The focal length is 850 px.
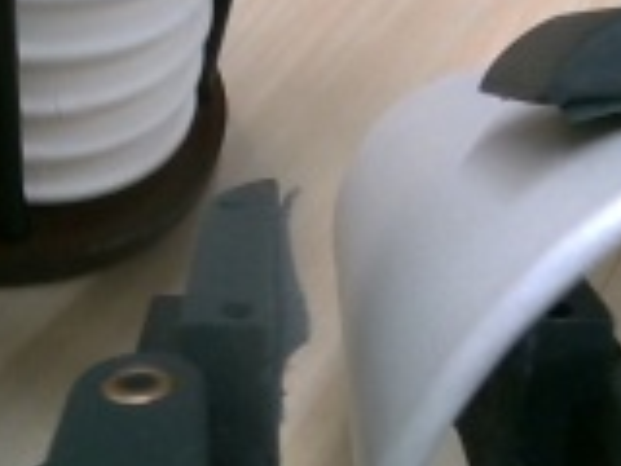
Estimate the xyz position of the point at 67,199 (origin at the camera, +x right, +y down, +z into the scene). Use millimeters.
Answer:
(-56, -8, 191)

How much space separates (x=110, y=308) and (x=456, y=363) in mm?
136

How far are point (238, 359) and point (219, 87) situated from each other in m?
0.157

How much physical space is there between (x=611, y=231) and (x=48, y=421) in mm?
137

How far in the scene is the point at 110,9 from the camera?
5.92 inches

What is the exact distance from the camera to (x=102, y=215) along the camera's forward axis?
193 mm

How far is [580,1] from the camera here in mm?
321

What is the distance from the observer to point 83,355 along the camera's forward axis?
0.605 ft

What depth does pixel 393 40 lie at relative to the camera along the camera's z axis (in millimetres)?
279

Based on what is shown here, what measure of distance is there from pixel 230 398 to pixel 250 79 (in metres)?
0.182

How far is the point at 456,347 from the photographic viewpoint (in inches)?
2.77

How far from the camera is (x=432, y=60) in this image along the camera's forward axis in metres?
0.278

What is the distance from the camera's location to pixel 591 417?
0.251 feet

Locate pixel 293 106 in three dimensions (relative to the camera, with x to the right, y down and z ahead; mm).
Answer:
(-5, -37, 248)

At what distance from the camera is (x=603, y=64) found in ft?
0.274

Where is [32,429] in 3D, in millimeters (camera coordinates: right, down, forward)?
(-57, 40, 172)
